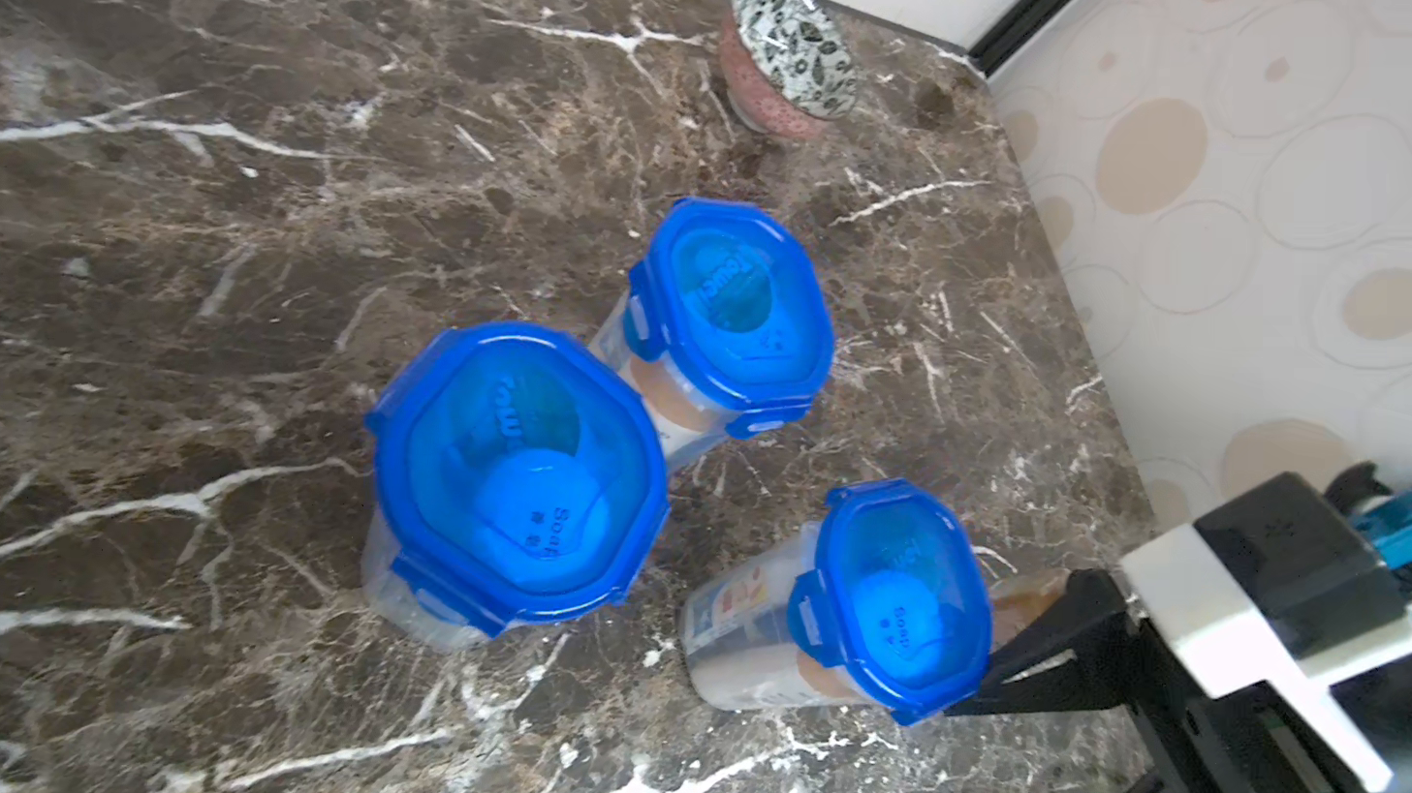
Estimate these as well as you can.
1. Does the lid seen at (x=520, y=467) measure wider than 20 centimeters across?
No.
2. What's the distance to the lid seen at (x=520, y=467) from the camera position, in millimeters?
Approximately 186 millimeters.
